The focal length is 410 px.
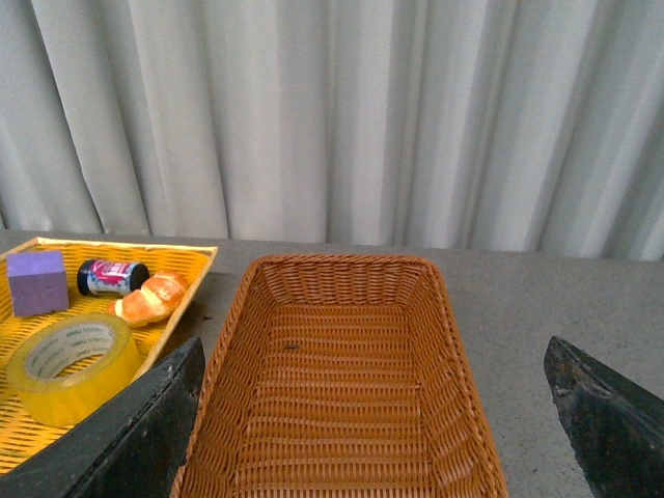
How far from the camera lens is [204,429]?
0.34 metres

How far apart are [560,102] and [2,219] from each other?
0.96 m

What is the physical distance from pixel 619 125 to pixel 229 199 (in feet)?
2.02

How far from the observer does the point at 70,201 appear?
70.9 cm

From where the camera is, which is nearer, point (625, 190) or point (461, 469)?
point (461, 469)

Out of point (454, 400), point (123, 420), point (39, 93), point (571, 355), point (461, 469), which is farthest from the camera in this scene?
point (39, 93)

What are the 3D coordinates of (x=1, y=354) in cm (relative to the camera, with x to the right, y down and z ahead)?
(-38.7, 11.7, 47.8)

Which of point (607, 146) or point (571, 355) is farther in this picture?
point (607, 146)

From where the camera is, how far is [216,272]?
0.64 m

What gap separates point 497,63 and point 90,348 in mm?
654

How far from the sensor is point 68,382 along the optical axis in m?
0.38

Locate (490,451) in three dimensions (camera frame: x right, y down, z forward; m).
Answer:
(0.119, 0.150, 0.310)

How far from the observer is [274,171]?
2.177 ft

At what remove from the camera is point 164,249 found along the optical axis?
1.919 feet

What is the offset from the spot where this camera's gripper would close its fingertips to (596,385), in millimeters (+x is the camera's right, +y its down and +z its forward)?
(45, 4, -19)

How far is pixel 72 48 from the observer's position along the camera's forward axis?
56.5 centimetres

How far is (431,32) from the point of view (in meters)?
0.58

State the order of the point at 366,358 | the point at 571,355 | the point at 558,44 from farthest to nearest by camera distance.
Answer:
the point at 558,44, the point at 366,358, the point at 571,355

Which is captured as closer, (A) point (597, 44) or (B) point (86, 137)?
(A) point (597, 44)

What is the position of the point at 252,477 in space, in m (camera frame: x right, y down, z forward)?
(-0.067, 0.189, 0.346)

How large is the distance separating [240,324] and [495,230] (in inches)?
18.95

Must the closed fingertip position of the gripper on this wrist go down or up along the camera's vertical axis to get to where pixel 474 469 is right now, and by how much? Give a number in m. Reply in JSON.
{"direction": "down", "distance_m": 0.143}

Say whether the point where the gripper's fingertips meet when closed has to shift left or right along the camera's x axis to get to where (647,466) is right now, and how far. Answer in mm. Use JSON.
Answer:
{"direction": "right", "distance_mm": 47}

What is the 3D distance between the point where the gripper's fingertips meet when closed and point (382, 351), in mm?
389

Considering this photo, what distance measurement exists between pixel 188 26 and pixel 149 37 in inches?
2.09

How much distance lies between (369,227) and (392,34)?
301mm

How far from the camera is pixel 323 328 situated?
1.675ft
